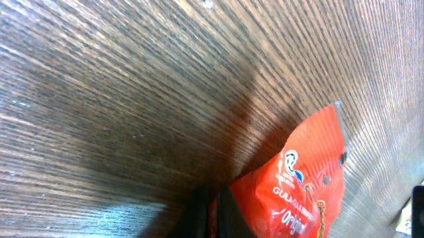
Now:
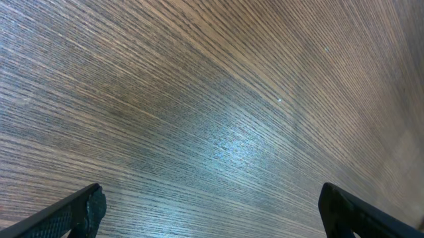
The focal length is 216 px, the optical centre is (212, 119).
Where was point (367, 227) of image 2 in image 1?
on the gripper
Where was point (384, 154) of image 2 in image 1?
[383, 144]
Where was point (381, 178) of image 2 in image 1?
[371, 175]
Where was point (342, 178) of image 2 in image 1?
hidden
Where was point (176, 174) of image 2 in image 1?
out of view
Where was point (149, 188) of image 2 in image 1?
out of view
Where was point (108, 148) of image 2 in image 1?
out of view
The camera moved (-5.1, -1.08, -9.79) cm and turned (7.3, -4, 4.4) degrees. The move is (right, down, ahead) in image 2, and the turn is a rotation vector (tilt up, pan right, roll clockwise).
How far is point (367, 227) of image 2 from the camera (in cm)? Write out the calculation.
Match in image 1: it moves with the camera, so can't triangulate
Depth ≈ 6.7 cm
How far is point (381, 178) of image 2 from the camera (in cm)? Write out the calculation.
Match in image 1: (371, 175)
Lens distortion: small
Corrected for the turn = (371, 175) rotated by (-7.3, 4, -4.4) degrees = (408, 195)
Shift in x = 408 - 381 = 27 px
Pixels from centre = 408 - 212 = 196 px
Depth = (focal length * move right - pixels from centre * move ahead) / shift = (216 * (-5.1) - 196 * (-9.79)) / 27 = (-1101.6 - (-1918.84)) / 27 = 817.24 / 27 = 30.3 cm
